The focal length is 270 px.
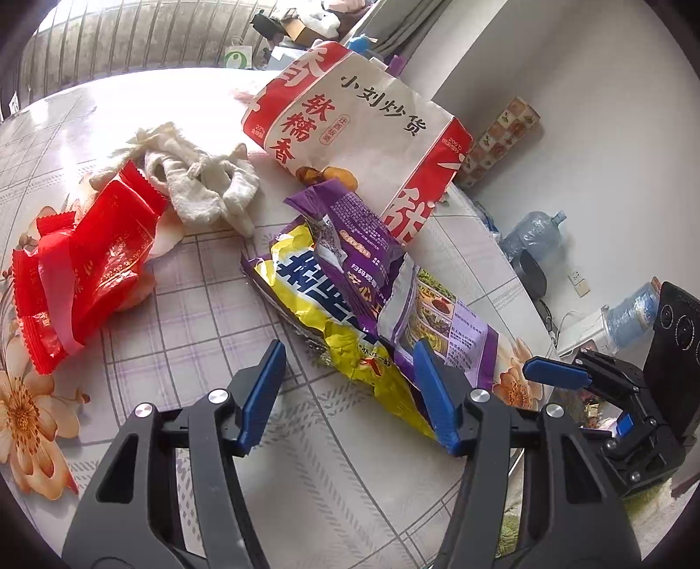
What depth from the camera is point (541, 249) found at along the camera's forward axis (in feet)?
4.060

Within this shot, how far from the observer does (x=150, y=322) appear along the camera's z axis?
103mm

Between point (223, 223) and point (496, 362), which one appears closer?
point (223, 223)

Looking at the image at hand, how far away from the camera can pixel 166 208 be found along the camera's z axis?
0.448 feet

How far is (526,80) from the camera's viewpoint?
1.093 meters

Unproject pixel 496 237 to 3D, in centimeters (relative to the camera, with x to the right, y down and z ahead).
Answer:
(81.4, -23.3, 135.1)

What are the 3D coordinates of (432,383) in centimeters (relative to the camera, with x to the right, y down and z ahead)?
(2.9, 3.7, 8.8)

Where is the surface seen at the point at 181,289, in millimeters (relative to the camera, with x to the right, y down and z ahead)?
(-89, 6, 121)

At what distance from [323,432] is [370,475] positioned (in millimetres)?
35

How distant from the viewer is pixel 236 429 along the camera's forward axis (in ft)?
0.208

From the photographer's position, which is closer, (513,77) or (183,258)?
(183,258)

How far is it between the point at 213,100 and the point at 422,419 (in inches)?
14.15

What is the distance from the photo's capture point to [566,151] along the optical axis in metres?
1.099

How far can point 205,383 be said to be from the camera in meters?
0.103

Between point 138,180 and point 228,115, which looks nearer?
point 138,180

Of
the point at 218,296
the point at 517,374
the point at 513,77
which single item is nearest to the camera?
the point at 218,296

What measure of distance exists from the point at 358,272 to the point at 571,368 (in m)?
0.162

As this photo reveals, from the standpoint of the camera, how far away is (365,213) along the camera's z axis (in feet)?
0.527

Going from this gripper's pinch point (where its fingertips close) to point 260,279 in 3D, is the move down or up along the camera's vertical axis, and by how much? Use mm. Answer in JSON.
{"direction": "up", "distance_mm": 34}

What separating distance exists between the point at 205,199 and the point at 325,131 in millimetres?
107

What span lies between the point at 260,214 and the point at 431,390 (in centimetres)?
15.0

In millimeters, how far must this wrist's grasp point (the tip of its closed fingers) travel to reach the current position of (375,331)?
19

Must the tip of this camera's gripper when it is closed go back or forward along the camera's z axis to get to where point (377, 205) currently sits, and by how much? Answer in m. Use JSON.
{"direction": "forward", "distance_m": 0.057}

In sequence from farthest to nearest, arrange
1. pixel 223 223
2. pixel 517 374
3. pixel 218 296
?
pixel 517 374
pixel 223 223
pixel 218 296

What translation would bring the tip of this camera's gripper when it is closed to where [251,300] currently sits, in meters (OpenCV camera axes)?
(-0.054, -0.023, 0.006)

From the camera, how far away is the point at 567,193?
1181mm

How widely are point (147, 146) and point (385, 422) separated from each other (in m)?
0.246
